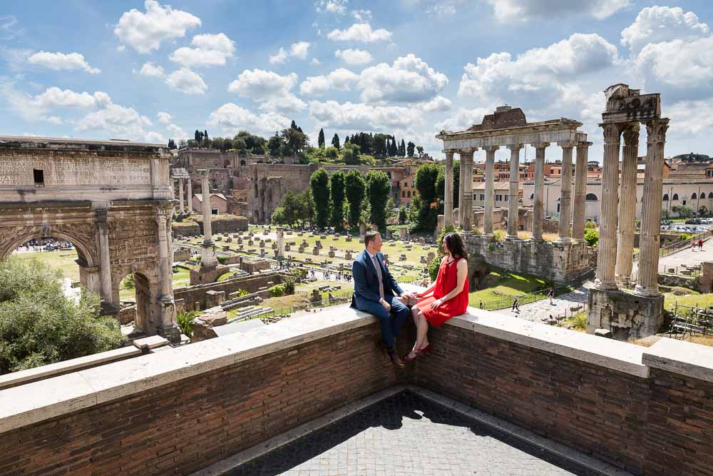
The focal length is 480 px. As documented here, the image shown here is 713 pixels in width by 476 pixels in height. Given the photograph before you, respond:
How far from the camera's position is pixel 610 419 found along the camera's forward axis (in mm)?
3779

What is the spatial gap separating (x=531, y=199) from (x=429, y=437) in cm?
5724

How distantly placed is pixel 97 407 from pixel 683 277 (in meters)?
26.1

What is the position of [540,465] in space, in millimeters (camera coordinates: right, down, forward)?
(1469, 1813, 3807)

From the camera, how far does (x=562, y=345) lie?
3975mm

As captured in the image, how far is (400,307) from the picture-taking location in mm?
4898

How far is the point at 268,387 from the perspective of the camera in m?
4.14

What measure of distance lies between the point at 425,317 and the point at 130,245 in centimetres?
1648

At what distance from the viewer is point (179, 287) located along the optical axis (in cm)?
3231

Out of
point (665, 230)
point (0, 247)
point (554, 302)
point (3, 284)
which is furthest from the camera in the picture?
point (665, 230)

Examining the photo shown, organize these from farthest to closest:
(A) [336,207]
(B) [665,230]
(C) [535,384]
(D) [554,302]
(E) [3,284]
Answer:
(A) [336,207], (B) [665,230], (D) [554,302], (E) [3,284], (C) [535,384]

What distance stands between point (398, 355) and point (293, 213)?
6396 centimetres

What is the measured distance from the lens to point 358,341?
483 cm

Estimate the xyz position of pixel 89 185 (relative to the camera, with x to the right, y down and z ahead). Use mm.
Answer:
(-9611, -1899, 17188)

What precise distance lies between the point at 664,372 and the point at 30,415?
13.9 ft

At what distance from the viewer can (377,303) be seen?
16.1 feet

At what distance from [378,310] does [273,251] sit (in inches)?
1726

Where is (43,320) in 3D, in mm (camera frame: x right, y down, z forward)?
(-7560, 1983, 11547)

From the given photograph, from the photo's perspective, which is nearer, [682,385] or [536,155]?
[682,385]

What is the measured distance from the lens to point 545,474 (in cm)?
368

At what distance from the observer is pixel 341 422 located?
4.46 meters

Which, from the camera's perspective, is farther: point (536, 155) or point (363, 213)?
point (363, 213)
